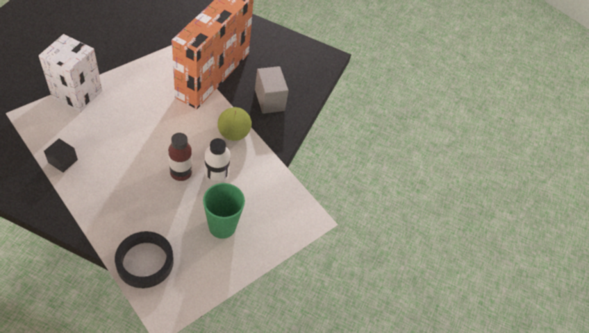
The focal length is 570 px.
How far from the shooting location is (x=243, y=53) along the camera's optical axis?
1.315m

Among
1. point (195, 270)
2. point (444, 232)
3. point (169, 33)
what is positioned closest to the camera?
point (195, 270)

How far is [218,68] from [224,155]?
247mm

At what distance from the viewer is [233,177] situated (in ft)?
3.750

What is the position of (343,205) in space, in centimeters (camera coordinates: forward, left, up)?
(220.0, -18.8, -14.8)

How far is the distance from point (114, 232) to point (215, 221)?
19.7 centimetres

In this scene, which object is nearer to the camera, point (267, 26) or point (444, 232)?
point (267, 26)

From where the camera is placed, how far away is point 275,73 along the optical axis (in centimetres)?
122.8

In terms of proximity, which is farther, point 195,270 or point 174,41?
point 174,41

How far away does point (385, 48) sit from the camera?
2.739 m

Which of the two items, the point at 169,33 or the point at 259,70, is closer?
the point at 259,70

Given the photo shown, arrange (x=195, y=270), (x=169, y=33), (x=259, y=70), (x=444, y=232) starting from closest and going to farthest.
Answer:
1. (x=195, y=270)
2. (x=259, y=70)
3. (x=169, y=33)
4. (x=444, y=232)

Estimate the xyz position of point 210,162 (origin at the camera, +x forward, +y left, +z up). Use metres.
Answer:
(1.070, 0.157, 0.007)

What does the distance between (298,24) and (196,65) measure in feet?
5.640

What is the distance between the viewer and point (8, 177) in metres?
1.076

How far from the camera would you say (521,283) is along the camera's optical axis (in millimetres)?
2108

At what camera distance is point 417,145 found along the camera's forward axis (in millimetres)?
2421

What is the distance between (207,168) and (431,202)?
1372mm

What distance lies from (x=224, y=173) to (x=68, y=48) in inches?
15.40

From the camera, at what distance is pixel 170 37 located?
1.344 meters

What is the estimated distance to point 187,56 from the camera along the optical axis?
3.653ft

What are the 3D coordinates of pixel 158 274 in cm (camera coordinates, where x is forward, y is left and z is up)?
(98.1, 23.4, -18.5)

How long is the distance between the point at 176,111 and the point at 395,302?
45.34 inches
